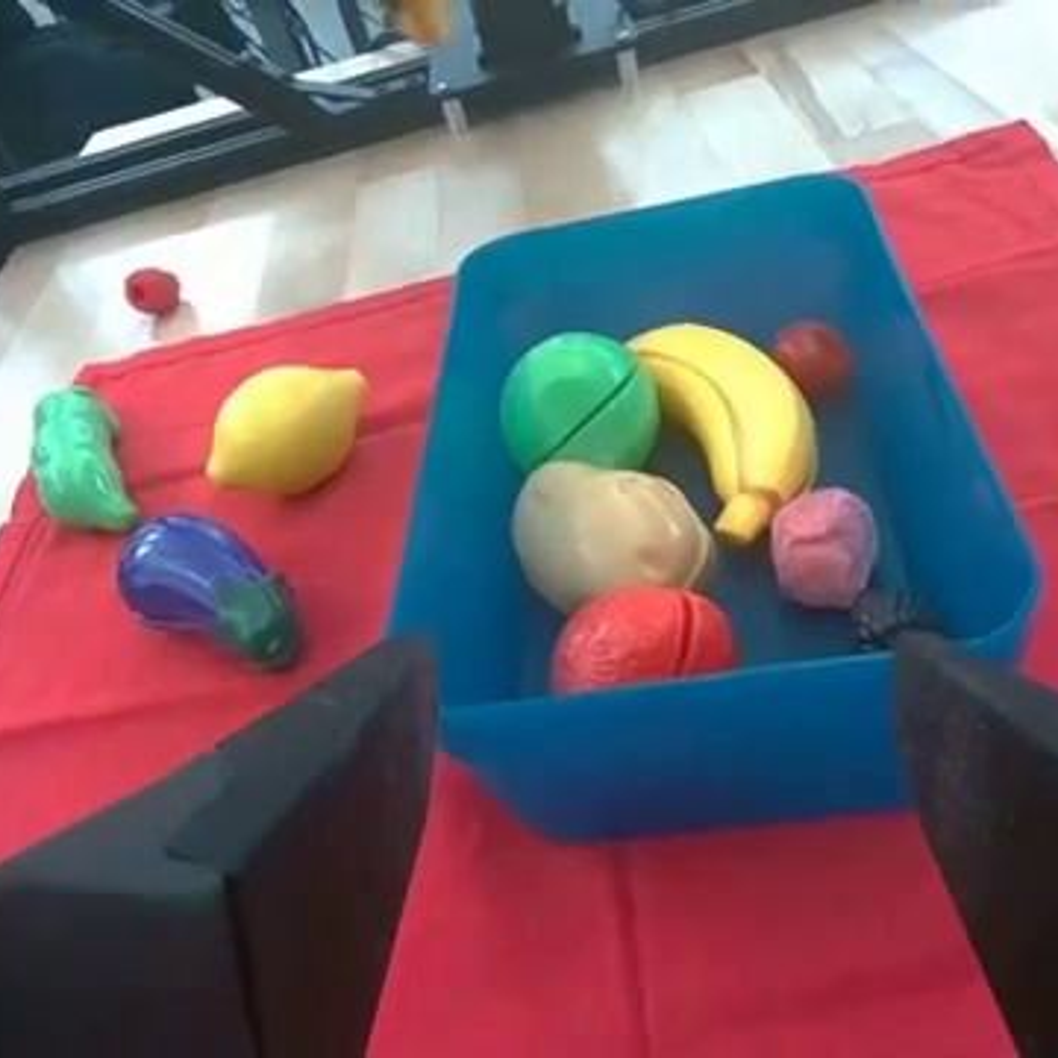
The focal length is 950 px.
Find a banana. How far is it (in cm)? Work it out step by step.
Location: (724, 386)
Endpoints: (698, 437), (796, 391)
Span in pixels = √((796 − 698)² + (437 − 391)²) = 108 px
Physical span ≈ 3.1 cm
Depth = focal length × physical span ÷ span in pixels = 950 × 3.1 ÷ 108 = 27.3 cm
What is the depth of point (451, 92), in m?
0.552
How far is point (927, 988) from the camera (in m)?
0.183
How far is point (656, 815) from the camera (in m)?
0.209
